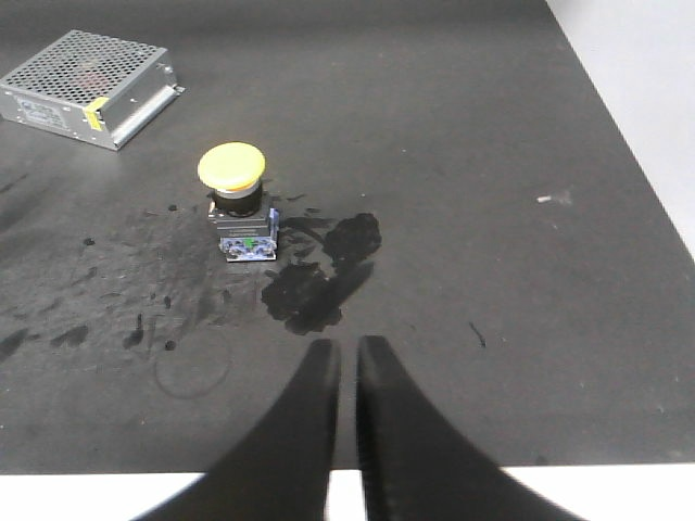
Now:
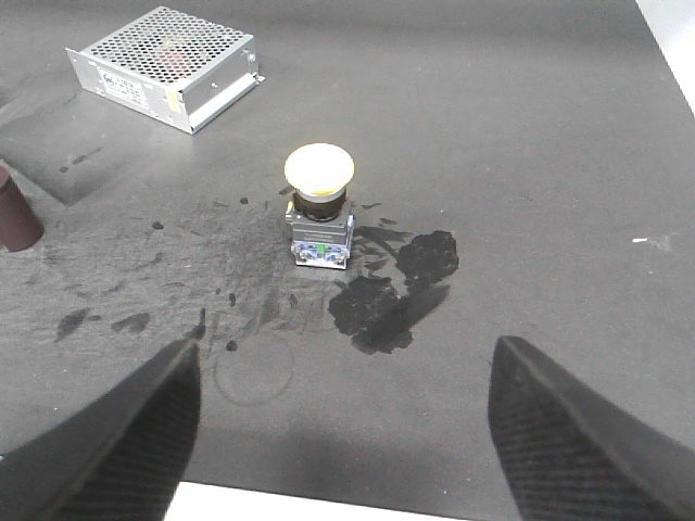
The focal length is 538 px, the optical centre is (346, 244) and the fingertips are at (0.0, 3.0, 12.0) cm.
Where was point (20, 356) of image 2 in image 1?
out of view
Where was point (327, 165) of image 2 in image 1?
[238, 162]
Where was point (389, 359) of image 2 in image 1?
[321, 337]
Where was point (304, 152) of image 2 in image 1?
[215, 152]
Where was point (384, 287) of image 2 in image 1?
[313, 271]
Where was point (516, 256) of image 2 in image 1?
[434, 228]
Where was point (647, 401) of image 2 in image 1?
[556, 341]
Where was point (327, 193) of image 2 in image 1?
[242, 189]
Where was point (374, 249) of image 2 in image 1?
[301, 237]
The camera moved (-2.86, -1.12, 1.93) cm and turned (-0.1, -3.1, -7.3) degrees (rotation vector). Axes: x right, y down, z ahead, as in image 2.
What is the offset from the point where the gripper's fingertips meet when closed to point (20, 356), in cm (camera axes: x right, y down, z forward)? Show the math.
Match in image 1: out of view, so can't triangulate
Estimated depth ≈ 30.4 cm
Right of the camera ≈ -18.2 cm
Down from the camera ≈ 6.3 cm
From the fingertips = (right, down, depth) - fingertips = (-18.2, 6.3, 30.4) - (0.0, 3.0, 12.0) = (-18.2, 3.3, 18.4) cm
Between the fingers? no
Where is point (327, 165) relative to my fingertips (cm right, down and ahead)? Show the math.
Match in image 1: (238, 162)
Lens distortion: small
Corrected for the turn = (238, 162) rotated by (0.1, 3.1, 7.3) degrees = (279, 151)
Shift in x = 279 - 327 = -48 px
Pixels from centre = 279 - 346 = -67 px
Depth = (focal length × move right - pixels from centre × move ahead) / shift = (538 × (-2.86) - (-67) × 1.93) / (-48) = (-1538.68 - (-129.31)) / (-48) = -1409.37 / (-48) = 29.4 cm
Right of the camera = (x - centre x) × depth / focal length = (327 - 346) × 29.4 / 538 = -1.0 cm
Down from the camera = (y - centre y) × depth / focal length = (165 - 244) × 29.4 / 538 = -4.3 cm
From the fingertips = (right, down, depth) - fingertips = (-1.0, -4.3, 29.4) - (0.0, 3.0, 12.0) = (-1.0, -7.3, 17.4) cm
Between the fingers? no
